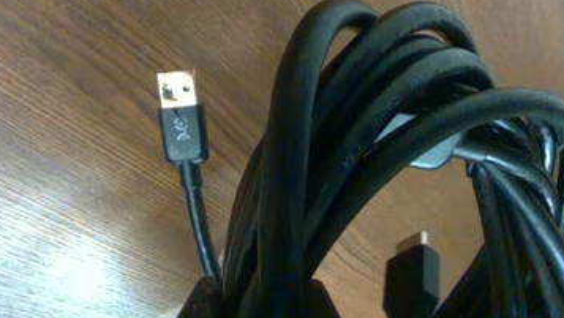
the spot at pixel x=304, y=84 z-depth	9 centimetres.
the spot at pixel x=509, y=29 z-depth	43 centimetres.
the spot at pixel x=515, y=67 z-depth	47 centimetres.
the spot at pixel x=342, y=283 z-depth	48 centimetres.
the spot at pixel x=206, y=312 z-depth	8 centimetres.
the spot at pixel x=435, y=177 z-depth	49 centimetres.
the spot at pixel x=191, y=41 observed depth	26 centimetres.
